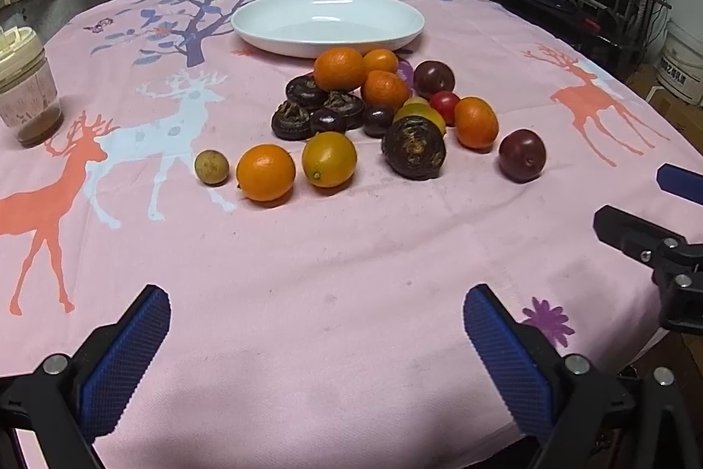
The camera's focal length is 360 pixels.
Prompt: If you pull the jar toward the centre of the photo, on which side of it are you, left or right?
Response: Right.

Prompt: Which direction, right or left, must x grow across the image so that the orange near (267,166) gets a smaller x than the jar?
Response: Left.

Prompt: Moving your eyes downward from the top of the picture, which do you hit first: the orange near (267,166) or the jar?
Response: The jar.

